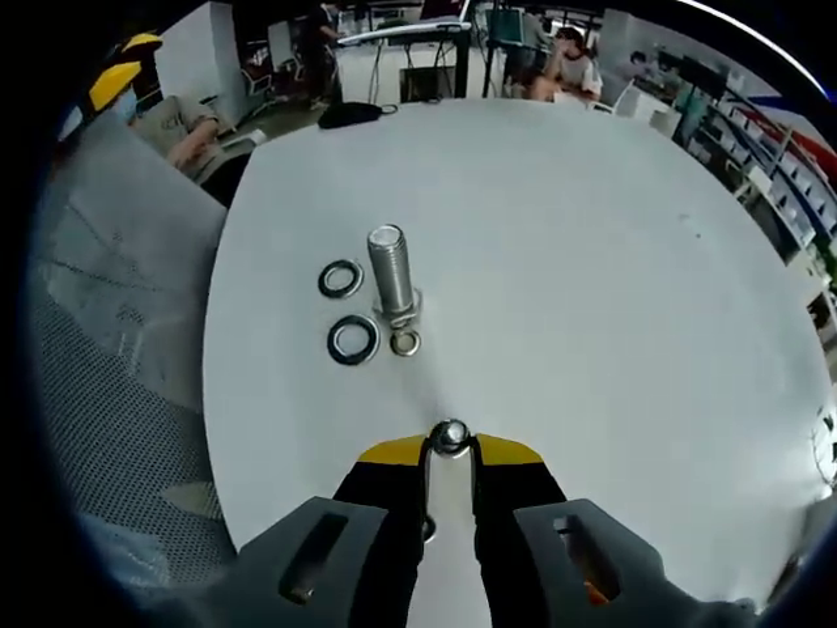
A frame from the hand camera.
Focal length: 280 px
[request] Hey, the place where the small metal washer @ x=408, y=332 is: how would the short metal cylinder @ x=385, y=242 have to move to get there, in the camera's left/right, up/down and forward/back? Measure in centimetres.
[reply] right by 0.6 centimeters, down by 4.6 centimeters and forward by 5.1 centimeters
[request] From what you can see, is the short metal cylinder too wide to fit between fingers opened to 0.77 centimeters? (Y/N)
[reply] Y
